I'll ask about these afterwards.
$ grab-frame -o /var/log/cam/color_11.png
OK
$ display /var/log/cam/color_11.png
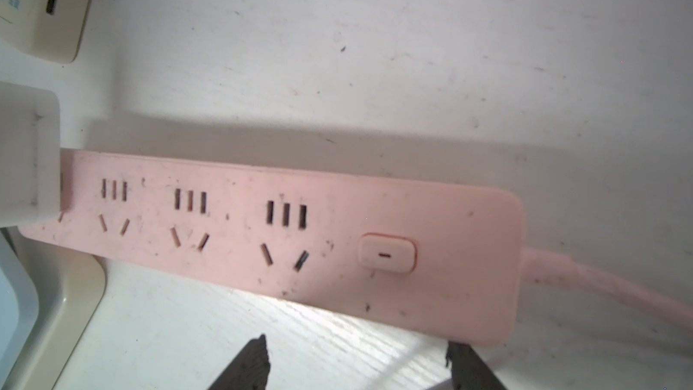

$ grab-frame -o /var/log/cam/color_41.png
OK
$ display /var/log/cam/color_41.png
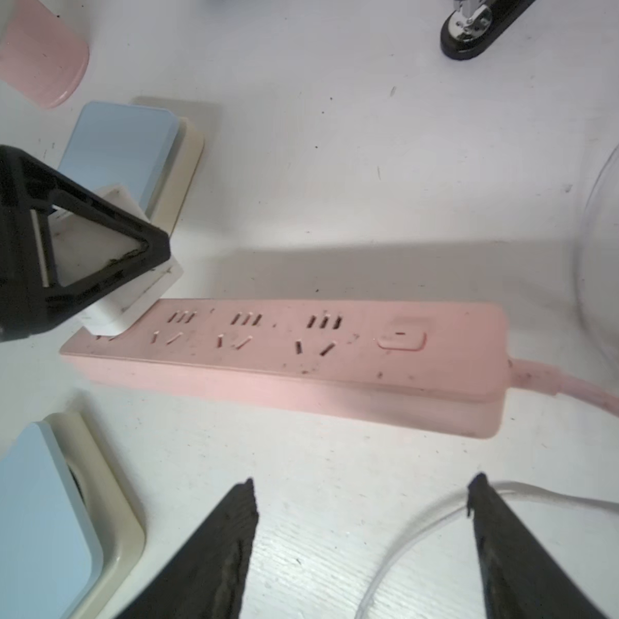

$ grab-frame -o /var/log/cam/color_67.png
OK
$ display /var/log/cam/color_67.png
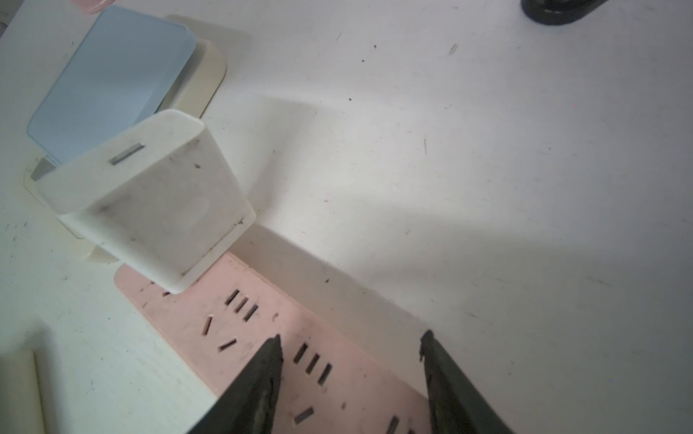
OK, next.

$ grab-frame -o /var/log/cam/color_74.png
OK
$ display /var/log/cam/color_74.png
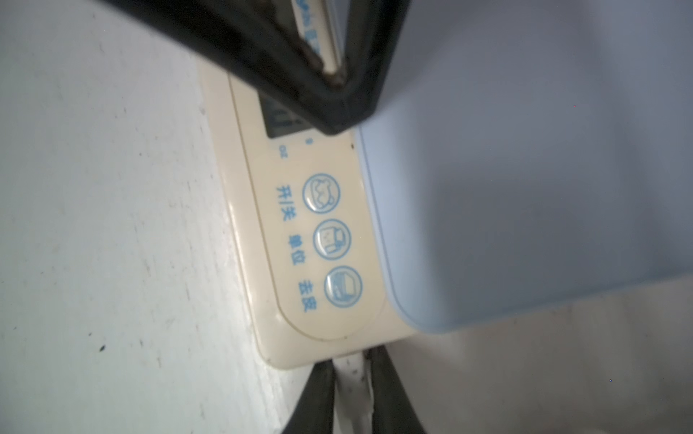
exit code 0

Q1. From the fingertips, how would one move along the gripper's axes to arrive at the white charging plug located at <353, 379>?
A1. 0.1 cm right, 0.8 cm down, 0.4 cm back

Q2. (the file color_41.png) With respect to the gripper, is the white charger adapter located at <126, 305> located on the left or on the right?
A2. Left

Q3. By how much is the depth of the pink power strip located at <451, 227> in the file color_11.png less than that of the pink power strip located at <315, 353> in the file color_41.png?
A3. 5.8 cm

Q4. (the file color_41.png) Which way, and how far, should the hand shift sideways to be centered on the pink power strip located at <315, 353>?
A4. 1.8 cm left

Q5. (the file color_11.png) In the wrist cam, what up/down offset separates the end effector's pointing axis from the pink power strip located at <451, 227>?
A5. 4.1 cm up

